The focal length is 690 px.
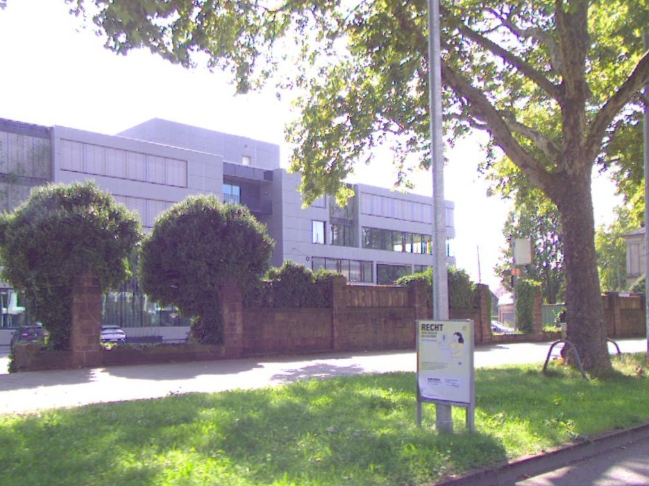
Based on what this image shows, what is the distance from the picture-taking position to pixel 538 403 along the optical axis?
9793 millimetres

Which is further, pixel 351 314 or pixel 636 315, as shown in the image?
pixel 636 315

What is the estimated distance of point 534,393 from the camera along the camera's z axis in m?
10.4

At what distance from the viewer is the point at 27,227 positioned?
1566 centimetres

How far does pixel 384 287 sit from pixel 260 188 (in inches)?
1901

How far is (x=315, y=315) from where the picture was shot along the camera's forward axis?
22.2 m

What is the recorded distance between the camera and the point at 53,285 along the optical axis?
627 inches

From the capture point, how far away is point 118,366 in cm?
1572

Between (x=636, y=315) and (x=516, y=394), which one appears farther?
(x=636, y=315)

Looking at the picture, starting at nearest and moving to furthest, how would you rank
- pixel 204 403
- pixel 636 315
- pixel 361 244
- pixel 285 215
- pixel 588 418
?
pixel 588 418 → pixel 204 403 → pixel 636 315 → pixel 285 215 → pixel 361 244

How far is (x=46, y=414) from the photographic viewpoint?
808cm

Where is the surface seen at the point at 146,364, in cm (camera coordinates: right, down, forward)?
(-437, 286, 1637)

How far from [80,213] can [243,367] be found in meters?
5.28

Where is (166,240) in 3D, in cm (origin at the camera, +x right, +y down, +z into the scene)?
(-458, -10, 1958)

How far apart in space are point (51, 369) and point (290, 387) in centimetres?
668

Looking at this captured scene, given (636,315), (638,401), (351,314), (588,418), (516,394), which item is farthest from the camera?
(636,315)

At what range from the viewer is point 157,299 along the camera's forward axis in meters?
19.6

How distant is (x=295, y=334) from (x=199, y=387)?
32.2ft

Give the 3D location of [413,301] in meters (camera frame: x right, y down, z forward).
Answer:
(3.25, 2.14, 26.41)

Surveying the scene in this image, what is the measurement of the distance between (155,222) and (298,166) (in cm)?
624

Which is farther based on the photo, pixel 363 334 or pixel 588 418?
pixel 363 334

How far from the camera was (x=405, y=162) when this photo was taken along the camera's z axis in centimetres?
2332

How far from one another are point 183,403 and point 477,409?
3788 millimetres
